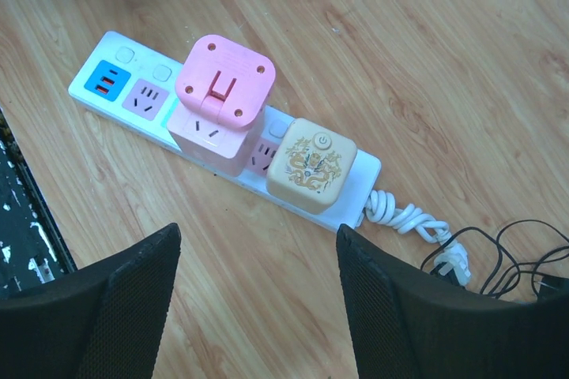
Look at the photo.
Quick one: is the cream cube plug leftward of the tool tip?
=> No.
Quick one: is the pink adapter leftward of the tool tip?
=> Yes.
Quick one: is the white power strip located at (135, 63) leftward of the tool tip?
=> Yes.
